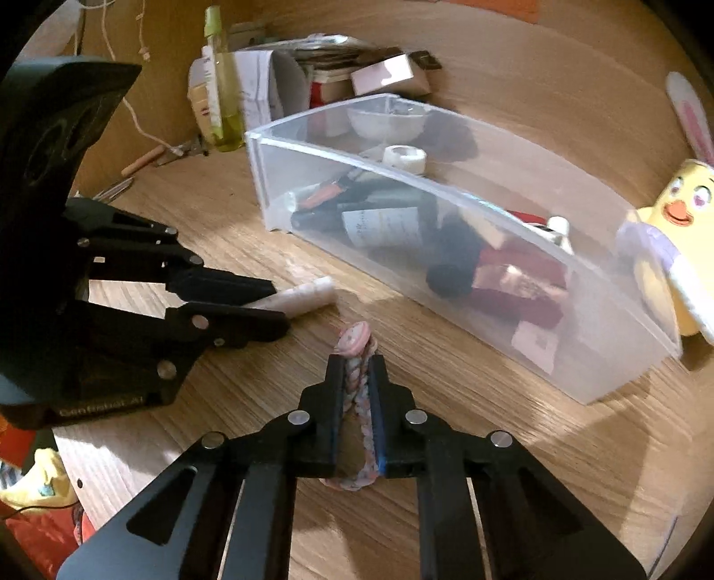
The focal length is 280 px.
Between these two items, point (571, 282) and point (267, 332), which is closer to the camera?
point (571, 282)

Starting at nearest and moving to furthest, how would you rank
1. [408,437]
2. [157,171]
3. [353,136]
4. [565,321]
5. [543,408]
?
[408,437] < [565,321] < [543,408] < [353,136] < [157,171]

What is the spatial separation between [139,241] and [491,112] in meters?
0.366

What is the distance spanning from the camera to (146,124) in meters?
0.280

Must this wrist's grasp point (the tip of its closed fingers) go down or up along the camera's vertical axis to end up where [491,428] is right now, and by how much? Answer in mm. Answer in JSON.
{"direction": "down", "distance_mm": 28}

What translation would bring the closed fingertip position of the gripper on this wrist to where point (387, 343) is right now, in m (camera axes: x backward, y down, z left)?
(-0.011, -0.012, -0.017)

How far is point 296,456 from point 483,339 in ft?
0.381

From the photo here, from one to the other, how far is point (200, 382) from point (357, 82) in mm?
327

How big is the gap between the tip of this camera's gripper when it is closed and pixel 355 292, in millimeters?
51

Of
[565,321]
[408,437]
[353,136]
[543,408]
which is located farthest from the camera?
[353,136]

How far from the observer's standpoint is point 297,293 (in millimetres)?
143

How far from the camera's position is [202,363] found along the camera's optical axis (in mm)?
129

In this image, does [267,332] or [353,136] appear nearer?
[267,332]

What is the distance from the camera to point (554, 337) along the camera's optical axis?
103 millimetres

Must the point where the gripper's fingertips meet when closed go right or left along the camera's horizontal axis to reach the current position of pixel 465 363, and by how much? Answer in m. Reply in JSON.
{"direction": "right", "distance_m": 0.058}

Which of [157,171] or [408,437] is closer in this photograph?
[408,437]

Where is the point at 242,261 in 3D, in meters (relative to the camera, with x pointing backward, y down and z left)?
(-0.177, -0.024, 0.075)

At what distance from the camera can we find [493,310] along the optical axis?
121 millimetres

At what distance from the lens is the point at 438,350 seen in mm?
137

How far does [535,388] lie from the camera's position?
0.121m

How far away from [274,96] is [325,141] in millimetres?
123

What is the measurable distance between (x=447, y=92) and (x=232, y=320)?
35.1 centimetres

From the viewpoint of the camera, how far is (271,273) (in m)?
0.170

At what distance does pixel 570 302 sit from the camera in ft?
0.280

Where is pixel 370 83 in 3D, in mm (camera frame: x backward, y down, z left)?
(-241, -238, -21)

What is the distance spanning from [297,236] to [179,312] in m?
0.110

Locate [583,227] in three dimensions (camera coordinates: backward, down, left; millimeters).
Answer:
(-174, -60, -205)
